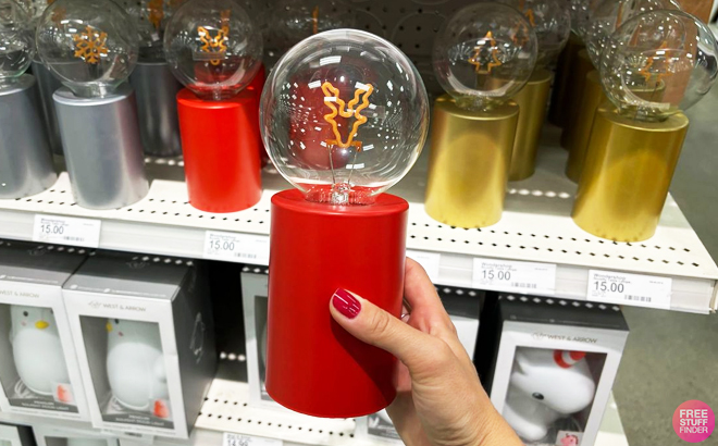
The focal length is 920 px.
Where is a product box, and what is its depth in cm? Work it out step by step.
Pixel: (141, 342)
Edges: (126, 255), (161, 435)
Apparent size = √((161 - 126)² + (435 - 255)²) = 183 px
Actual size ≈ 18.4 cm
Depth = focal length · actual size / apparent size = 920 · 18.4 / 183 = 92.5 cm
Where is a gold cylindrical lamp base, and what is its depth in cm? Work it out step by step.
Pixel: (627, 175)
Edges: (603, 237), (647, 123)
Apparent size = √((647 - 603)² + (237 - 123)²) = 122 px
Actual size ≈ 10.6 cm
Depth = focal length · actual size / apparent size = 920 · 10.6 / 122 = 79.9 cm
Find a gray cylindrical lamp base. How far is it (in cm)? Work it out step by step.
Pixel: (102, 148)
Edges: (89, 98), (118, 207)
Apparent size = √((118 - 89)² + (207 - 98)²) = 113 px
Actual size ≈ 10.2 cm
Depth = focal length · actual size / apparent size = 920 · 10.2 / 113 = 83.0 cm
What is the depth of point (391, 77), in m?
0.638
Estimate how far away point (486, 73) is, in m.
0.804
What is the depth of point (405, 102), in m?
0.646
